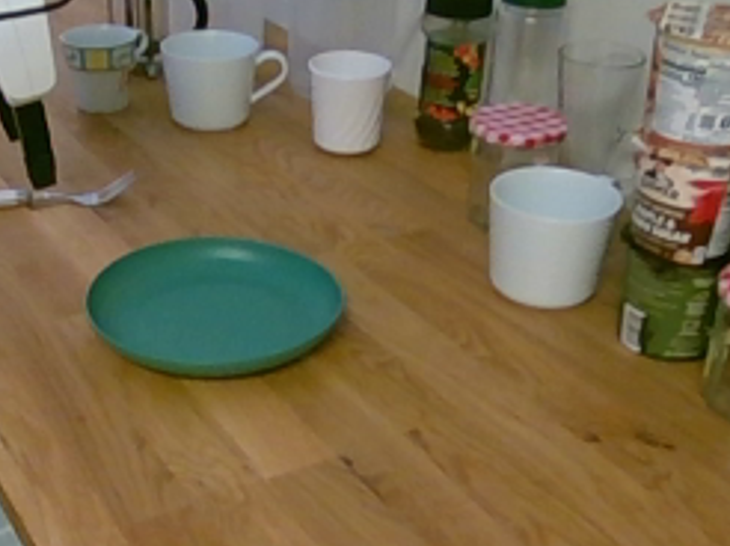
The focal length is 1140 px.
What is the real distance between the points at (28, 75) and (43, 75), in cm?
1.0
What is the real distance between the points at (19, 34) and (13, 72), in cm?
2.6
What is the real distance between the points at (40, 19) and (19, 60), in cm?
3.1
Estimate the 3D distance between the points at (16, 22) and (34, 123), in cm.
10.0
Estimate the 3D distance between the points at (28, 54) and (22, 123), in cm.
8.0
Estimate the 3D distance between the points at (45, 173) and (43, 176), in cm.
0.3
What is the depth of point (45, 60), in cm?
77.3
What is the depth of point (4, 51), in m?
0.76
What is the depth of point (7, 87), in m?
0.77
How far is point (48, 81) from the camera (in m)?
0.78
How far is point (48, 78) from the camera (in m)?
0.78
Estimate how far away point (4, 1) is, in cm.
75.0
